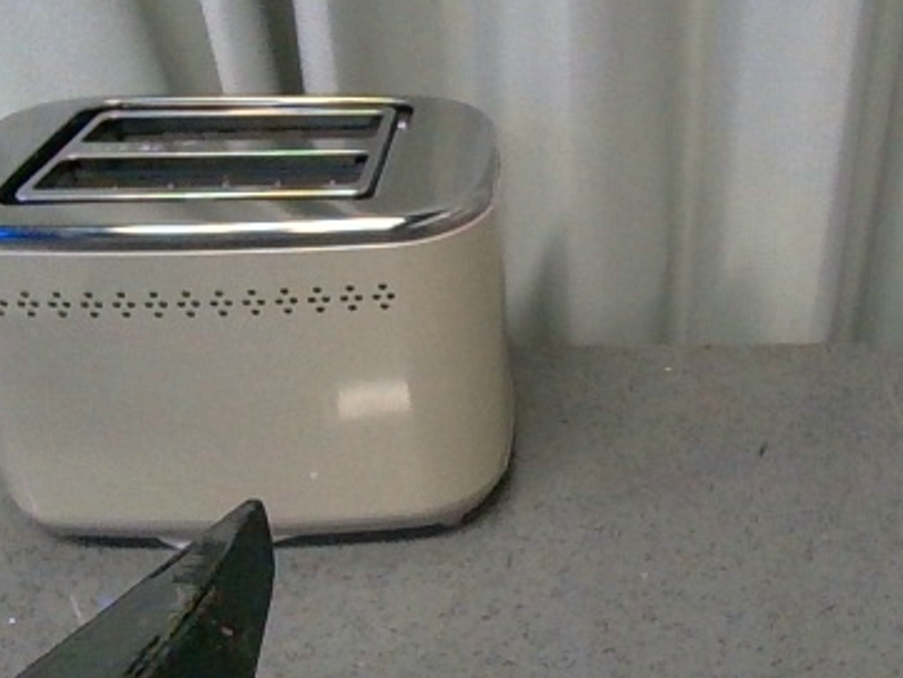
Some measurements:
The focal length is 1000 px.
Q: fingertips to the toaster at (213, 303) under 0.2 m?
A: Nope
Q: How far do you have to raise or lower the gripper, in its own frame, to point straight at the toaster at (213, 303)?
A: Down 0.137 m
